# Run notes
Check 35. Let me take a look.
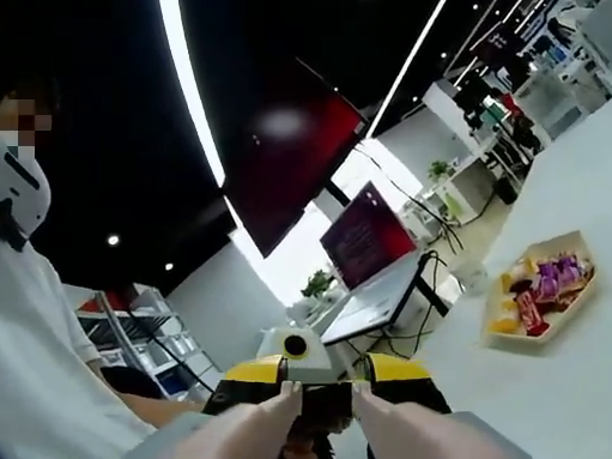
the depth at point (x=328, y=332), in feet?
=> 2.4
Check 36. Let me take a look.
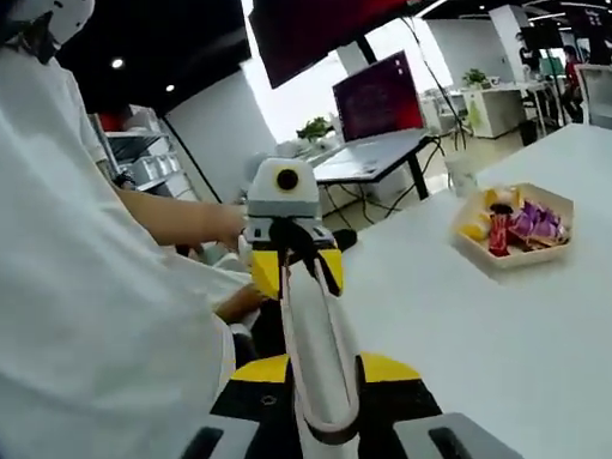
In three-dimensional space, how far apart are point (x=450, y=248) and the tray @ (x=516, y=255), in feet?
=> 0.4
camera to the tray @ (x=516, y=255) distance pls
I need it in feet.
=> 0.7
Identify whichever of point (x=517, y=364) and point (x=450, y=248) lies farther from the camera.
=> point (x=450, y=248)
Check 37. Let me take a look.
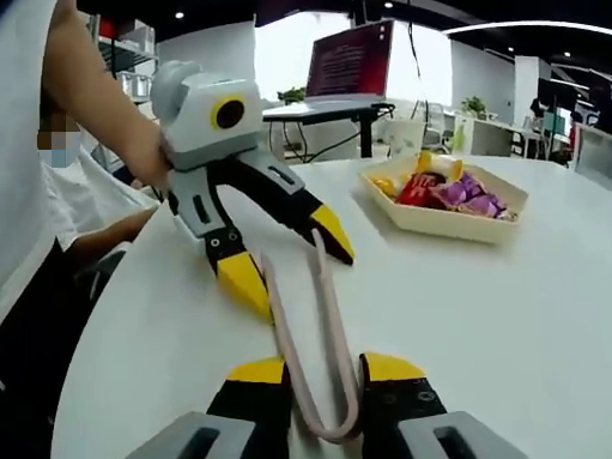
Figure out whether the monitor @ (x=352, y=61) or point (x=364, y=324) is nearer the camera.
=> point (x=364, y=324)
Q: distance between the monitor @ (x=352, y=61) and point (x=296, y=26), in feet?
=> 13.4
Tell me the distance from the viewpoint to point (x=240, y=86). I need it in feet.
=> 0.5
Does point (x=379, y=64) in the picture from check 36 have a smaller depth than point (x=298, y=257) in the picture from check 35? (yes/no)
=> Yes
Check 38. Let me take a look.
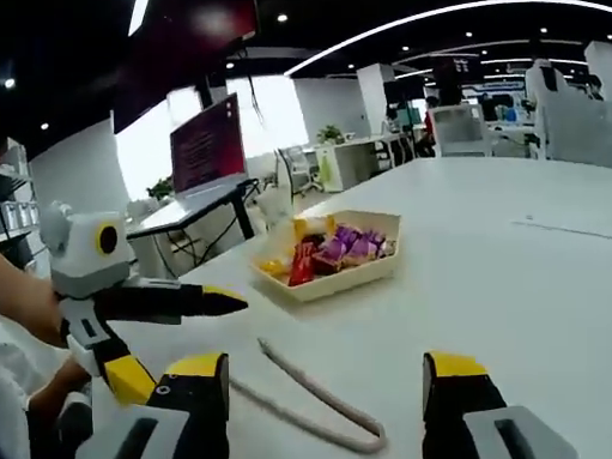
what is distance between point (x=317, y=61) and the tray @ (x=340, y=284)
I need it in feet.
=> 19.3
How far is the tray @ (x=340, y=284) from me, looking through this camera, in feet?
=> 0.8
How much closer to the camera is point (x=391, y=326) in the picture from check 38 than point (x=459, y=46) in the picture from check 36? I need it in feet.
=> 10.9
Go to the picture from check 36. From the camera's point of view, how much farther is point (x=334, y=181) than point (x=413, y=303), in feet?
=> 1.1
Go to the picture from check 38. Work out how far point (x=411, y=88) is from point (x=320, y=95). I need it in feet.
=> 8.8
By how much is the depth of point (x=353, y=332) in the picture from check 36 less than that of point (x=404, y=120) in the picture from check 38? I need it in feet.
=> 10.3
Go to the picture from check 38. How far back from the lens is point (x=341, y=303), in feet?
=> 0.8
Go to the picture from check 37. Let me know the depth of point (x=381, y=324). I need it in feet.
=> 0.5
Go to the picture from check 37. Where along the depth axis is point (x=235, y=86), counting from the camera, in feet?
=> 0.5
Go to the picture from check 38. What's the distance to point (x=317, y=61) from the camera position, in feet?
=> 15.6
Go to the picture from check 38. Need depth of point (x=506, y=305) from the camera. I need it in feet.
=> 0.6
